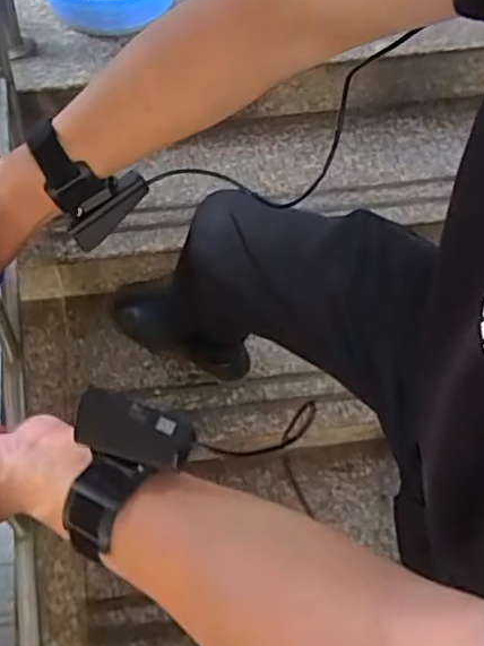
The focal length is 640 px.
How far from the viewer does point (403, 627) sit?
320 mm

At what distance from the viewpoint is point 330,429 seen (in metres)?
1.157

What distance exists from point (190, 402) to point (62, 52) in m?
0.679

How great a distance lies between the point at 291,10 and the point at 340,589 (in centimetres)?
30.3

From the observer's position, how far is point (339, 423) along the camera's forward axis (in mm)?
1149

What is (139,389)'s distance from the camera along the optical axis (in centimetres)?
110.9

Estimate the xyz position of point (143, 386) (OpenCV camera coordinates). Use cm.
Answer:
(-17.7, 10.2, 111.8)

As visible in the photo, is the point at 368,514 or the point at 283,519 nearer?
the point at 283,519

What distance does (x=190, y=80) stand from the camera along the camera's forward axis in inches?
15.16

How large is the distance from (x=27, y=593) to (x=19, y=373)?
0.935 ft

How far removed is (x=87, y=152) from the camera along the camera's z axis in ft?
1.347

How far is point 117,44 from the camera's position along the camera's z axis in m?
1.128

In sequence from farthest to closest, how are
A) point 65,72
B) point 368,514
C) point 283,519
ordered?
1. point 368,514
2. point 65,72
3. point 283,519

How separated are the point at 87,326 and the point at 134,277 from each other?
4.86 inches

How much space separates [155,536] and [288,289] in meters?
0.322

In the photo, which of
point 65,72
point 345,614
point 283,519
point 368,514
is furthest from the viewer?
point 368,514

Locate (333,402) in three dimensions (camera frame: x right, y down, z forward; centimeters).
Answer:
(14.2, 12.1, 113.8)

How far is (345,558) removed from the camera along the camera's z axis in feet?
1.202

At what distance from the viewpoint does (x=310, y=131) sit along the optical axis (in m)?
1.250

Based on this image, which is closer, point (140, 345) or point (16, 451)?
point (16, 451)

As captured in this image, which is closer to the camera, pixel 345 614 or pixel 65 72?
pixel 345 614

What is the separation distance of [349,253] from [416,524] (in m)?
0.241

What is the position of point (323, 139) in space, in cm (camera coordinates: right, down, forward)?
(15.5, -36.4, 124.4)
